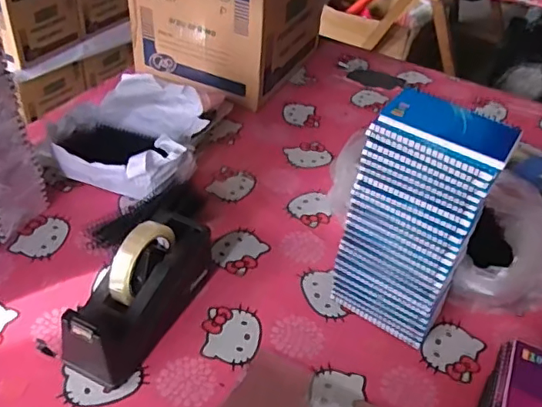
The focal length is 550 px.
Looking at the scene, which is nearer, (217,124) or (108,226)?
(108,226)

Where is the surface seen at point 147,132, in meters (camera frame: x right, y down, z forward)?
(-0.214, -0.122, 0.957)

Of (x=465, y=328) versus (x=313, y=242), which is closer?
(x=465, y=328)

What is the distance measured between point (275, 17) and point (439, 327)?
24.48 inches

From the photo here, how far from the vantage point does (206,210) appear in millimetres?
837

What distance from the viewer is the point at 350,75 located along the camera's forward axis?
124.3 centimetres

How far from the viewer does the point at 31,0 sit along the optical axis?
2.103 m

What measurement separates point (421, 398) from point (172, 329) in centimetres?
31.3

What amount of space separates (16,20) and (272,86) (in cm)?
142.8

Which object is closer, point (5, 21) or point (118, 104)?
point (118, 104)

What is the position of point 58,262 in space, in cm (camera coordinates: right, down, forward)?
(-29.0, 8.1, 76.3)

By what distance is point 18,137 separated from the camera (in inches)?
29.38

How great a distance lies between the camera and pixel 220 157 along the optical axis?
97.0cm

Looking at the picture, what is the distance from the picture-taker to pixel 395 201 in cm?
59.6

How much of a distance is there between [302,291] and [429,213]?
0.781 ft

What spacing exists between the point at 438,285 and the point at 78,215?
53.1cm

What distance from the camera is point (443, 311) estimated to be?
73.5 cm

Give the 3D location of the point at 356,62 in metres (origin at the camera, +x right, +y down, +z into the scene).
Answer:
(0.203, -0.334, 1.284)

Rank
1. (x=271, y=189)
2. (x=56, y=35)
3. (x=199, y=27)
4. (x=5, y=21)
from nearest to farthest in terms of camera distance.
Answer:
(x=271, y=189), (x=199, y=27), (x=5, y=21), (x=56, y=35)

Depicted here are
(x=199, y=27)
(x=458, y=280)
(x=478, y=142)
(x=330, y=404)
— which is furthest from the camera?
(x=199, y=27)

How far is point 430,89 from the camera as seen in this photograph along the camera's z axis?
122.4 cm

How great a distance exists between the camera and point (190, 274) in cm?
69.3

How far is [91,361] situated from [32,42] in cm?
191.7
